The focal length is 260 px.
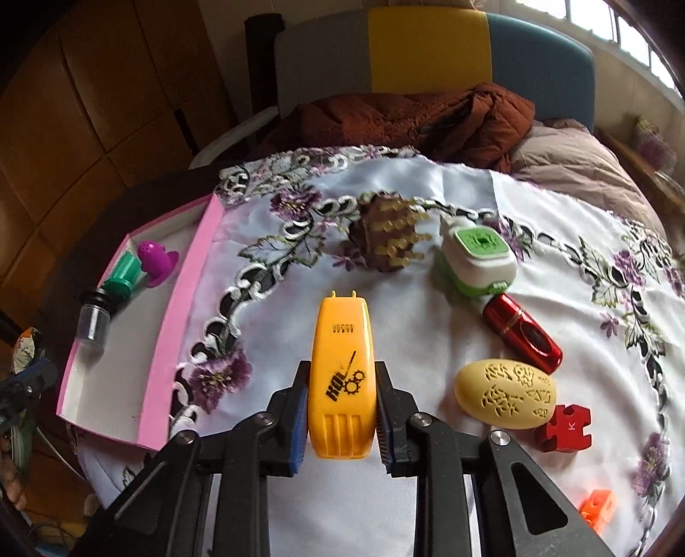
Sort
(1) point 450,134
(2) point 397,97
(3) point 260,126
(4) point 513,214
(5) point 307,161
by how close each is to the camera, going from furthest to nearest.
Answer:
(3) point 260,126, (2) point 397,97, (1) point 450,134, (5) point 307,161, (4) point 513,214

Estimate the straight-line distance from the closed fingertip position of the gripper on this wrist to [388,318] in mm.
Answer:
70

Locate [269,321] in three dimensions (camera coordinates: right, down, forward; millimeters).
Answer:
(-56, 17, 202)

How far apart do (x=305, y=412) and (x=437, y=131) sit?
1.902ft

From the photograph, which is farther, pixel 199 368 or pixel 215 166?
pixel 215 166

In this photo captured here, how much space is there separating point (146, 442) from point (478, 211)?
0.359 meters

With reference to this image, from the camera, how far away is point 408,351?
0.171 meters

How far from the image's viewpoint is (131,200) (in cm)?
51.6

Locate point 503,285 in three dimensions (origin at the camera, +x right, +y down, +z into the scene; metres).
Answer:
(0.112, -0.010, 0.157)

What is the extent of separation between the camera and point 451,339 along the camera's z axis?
0.171 m

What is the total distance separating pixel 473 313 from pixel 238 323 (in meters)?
0.187

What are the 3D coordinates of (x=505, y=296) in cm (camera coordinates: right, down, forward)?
(11.6, -0.3, 16.0)

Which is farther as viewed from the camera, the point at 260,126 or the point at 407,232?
the point at 260,126

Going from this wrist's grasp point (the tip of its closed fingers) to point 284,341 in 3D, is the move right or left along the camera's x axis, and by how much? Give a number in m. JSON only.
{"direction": "left", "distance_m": 0.043}

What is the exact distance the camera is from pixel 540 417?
0.113 metres

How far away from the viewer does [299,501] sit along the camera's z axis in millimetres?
122

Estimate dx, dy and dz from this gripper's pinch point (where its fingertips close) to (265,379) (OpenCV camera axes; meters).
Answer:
(-0.053, 0.019, 0.043)

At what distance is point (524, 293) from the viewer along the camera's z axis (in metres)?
0.181

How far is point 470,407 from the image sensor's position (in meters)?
0.128

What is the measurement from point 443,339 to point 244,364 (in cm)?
14.5

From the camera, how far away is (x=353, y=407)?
0.089 metres

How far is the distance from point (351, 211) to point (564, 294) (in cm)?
22.8

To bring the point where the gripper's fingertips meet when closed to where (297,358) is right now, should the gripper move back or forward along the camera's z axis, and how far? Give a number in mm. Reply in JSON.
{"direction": "forward", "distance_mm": 49}

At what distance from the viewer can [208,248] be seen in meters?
0.265

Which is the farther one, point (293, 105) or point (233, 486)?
point (293, 105)

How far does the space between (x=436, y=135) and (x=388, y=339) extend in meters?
0.495

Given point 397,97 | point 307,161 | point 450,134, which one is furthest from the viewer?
point 397,97
